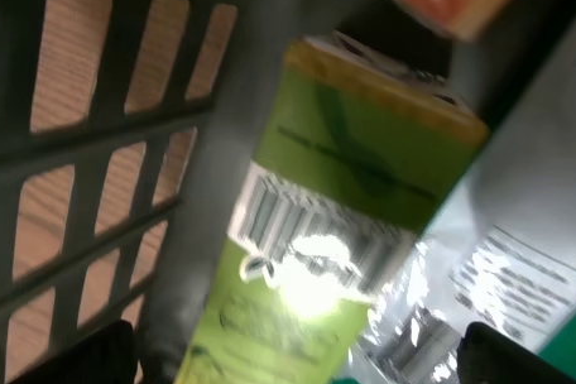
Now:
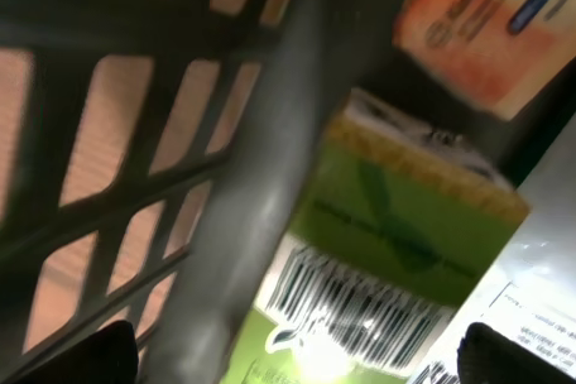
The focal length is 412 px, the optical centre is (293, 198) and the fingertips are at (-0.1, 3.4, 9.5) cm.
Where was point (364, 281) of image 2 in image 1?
[326, 206]
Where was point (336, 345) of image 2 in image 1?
[304, 272]
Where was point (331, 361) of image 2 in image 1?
[301, 288]
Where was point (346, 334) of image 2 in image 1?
[312, 260]
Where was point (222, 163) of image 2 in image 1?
[206, 111]
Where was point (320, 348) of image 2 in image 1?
[289, 275]
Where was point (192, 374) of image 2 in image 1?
[190, 322]
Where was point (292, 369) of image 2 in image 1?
[264, 296]
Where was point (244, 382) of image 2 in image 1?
[222, 310]
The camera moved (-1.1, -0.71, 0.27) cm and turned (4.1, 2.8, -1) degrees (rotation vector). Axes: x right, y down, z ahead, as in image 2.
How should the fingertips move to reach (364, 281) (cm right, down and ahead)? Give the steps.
Match in image 1: (326, 206)
Lens distortion: small
Corrected for the turn = (326, 206) rotated by (-4.1, -2.8, 1) degrees = (305, 236)
Disparity in x = 305 - 364 = -59 px
Pixels from centre = 305 - 293 = 12 px
Depth = (focal length · move right - pixels from centre · move ahead) / disparity = (412 · (-1.1) - 12 · 0.27) / (-59) = (-453.2 - 3.24) / (-59) = -456.44 / (-59) = 7.7 cm
Right of the camera = (x - centre x) · depth / focal length = (364 - 293) · 7.7 / 412 = 1.3 cm
Down from the camera = (y - centre y) · depth / focal length = (281 - 198) · 7.7 / 412 = 1.6 cm
From the fingertips = (right, down, depth) - fingertips = (1.3, 1.6, 7.7) - (-0.1, 3.4, 9.5) = (1.4, -1.8, -1.8) cm
Is that point where the fingertips would close? no
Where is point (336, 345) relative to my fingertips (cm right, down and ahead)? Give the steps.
Match in image 1: (304, 272)
Lens distortion: small
Corrected for the turn = (304, 272) rotated by (-4.1, -2.8, 1) degrees = (282, 303)
Disparity in x = 282 - 336 = -54 px
Pixels from centre = 282 - 293 = -11 px
Depth = (focal length · move right - pixels from centre · move ahead) / disparity = (412 · (-1.1) - (-11) · 0.27) / (-54) = (-453.2 - (-2.97)) / (-54) = -450.23 / (-54) = 8.3 cm
Right of the camera = (x - centre x) · depth / focal length = (336 - 293) · 8.3 / 412 = 0.9 cm
Down from the camera = (y - centre y) · depth / focal length = (345 - 198) · 8.3 / 412 = 3.0 cm
From the fingertips = (right, down, depth) - fingertips = (0.9, 3.0, 8.3) - (-0.1, 3.4, 9.5) = (1.0, -0.4, -1.2) cm
Is that point where the fingertips would close? yes
